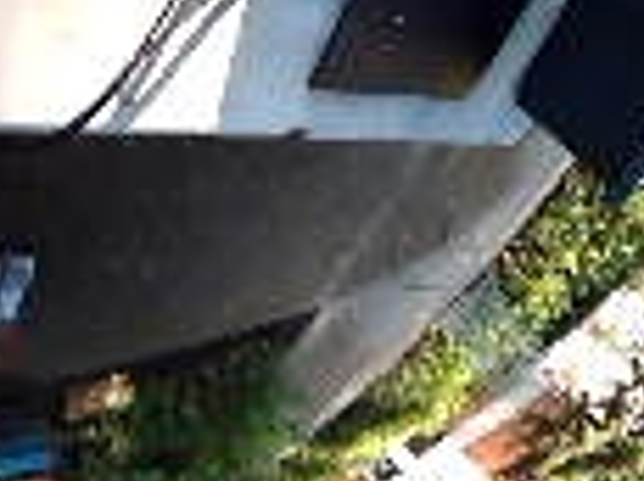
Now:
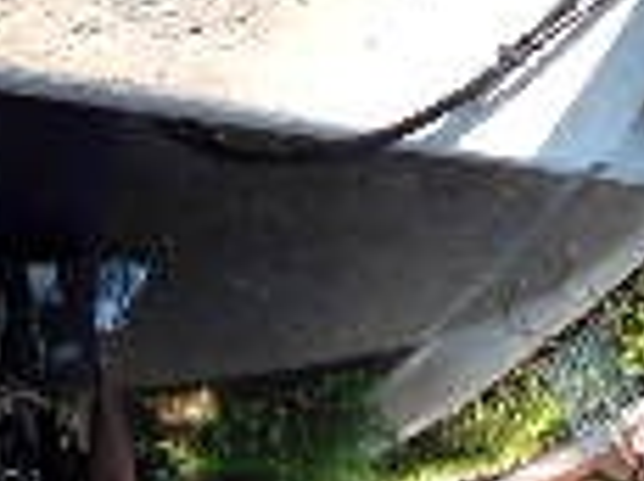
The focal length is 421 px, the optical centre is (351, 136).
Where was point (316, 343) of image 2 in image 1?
[210, 319]
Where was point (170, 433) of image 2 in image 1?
[92, 420]
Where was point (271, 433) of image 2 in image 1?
[186, 408]
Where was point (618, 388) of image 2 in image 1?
[531, 332]
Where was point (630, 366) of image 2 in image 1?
[539, 310]
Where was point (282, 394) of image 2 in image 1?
[192, 371]
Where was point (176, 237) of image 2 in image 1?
[53, 230]
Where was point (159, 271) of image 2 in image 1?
[44, 262]
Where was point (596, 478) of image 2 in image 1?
[532, 420]
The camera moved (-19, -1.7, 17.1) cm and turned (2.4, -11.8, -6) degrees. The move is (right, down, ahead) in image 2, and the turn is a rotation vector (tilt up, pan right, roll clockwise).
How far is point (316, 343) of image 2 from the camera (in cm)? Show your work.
Same point in image 1: (210, 319)
Lens distortion: too large to triangulate
Depth by eye ≈ 155.0 cm
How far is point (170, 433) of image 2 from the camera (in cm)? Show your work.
Same point in image 1: (92, 420)
Lens distortion: too large to triangulate
Depth by eye ≈ 132.6 cm
